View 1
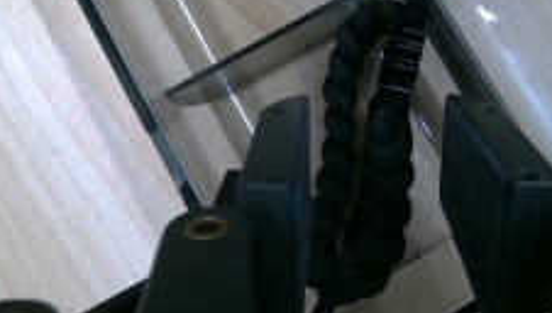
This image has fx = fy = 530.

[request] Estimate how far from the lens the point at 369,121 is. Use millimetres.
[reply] 100
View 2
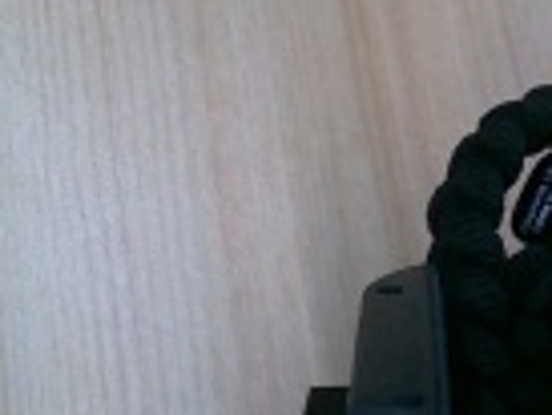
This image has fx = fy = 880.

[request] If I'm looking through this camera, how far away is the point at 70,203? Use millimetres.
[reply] 149
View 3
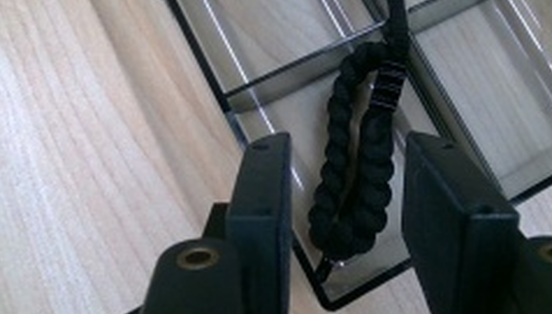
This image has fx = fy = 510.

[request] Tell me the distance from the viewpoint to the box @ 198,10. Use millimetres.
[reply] 176
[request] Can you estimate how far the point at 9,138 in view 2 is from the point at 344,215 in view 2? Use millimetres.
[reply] 56
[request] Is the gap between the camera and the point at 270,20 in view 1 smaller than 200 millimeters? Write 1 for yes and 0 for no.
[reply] 1
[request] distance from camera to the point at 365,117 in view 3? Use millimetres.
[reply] 158
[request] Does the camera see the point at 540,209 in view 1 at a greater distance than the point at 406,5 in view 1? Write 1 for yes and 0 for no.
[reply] 0
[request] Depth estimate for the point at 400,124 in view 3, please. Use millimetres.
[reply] 172
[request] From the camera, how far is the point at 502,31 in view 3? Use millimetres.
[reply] 181
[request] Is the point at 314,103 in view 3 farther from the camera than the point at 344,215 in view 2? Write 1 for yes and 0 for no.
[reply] 1
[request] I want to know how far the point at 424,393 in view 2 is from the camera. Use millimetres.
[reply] 75
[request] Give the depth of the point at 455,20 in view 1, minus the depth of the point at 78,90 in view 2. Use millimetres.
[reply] -22
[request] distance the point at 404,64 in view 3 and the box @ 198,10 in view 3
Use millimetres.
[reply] 73
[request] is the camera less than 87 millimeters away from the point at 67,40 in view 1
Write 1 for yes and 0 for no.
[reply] 0
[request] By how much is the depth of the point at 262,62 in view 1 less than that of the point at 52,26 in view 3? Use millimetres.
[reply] 41
